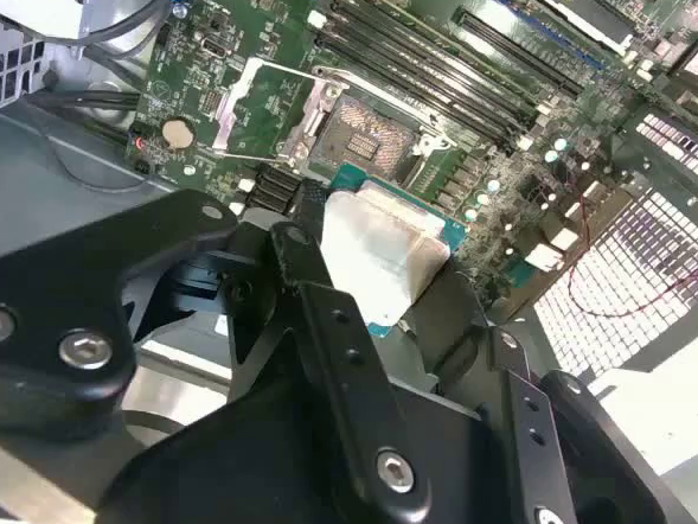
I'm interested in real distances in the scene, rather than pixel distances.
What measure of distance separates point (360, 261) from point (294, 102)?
19.3 centimetres

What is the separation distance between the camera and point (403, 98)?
0.985ft

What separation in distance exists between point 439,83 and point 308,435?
270mm

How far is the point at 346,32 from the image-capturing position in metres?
0.28

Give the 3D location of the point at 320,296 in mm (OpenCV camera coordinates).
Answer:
(-5, 7, 88)

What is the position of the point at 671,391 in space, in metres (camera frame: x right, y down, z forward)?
(0.342, 0.138, 0.492)

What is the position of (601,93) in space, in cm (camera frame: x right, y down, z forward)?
(16.0, -10.7, 29.6)

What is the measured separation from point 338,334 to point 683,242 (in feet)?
0.84

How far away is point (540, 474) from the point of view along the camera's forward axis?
0.07 meters

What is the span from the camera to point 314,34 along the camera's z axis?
27.1 cm

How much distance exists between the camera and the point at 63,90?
319 millimetres

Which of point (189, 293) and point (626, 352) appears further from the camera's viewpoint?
point (626, 352)

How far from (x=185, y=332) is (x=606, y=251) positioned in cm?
26.3

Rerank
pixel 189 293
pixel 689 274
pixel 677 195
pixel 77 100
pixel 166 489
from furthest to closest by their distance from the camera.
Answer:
1. pixel 77 100
2. pixel 677 195
3. pixel 689 274
4. pixel 189 293
5. pixel 166 489

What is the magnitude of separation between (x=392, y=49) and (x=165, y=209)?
0.23 metres

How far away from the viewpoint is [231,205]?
329 millimetres

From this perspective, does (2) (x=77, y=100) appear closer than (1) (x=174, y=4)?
No

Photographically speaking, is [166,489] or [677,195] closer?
[166,489]

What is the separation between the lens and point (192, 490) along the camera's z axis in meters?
0.05

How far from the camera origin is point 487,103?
30.0 cm

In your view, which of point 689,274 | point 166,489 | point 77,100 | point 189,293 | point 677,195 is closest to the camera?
point 166,489

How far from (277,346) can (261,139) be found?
252 mm

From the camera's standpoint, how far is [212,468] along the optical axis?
0.06 m
